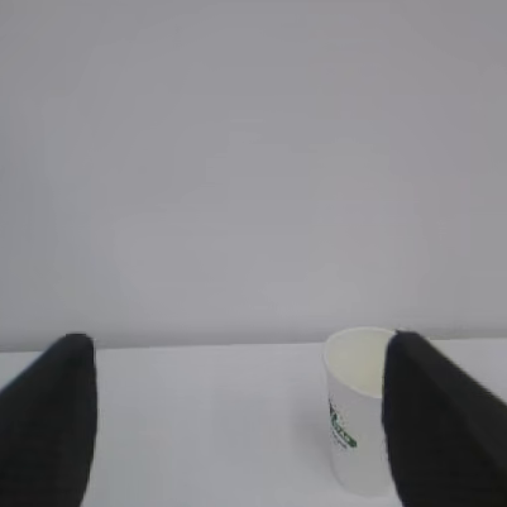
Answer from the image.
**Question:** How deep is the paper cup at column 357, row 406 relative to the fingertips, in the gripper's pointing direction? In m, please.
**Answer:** 0.284 m

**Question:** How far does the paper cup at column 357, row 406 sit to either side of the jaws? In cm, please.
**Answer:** right 9.2 cm

